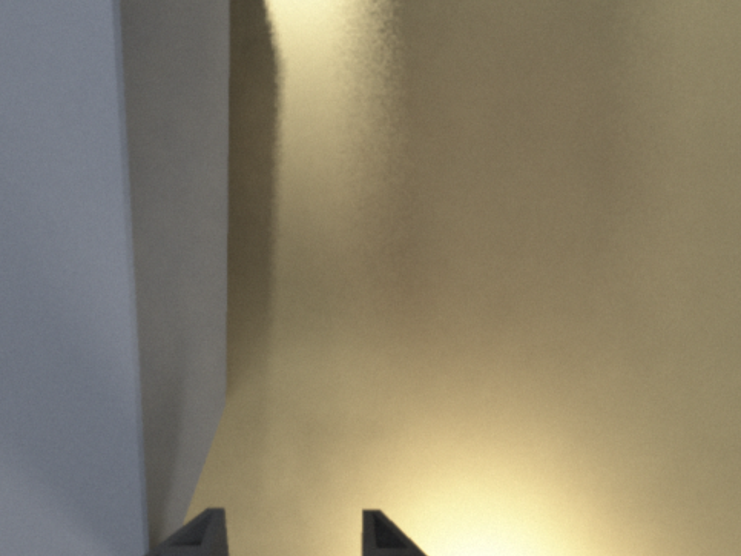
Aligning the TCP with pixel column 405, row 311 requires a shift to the right.
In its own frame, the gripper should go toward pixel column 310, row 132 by 0.000 metres right and 0.083 metres up.
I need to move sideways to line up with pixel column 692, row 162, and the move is 0.116 metres right.
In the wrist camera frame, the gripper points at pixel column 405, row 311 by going up.
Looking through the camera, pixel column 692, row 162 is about 0.175 metres away.
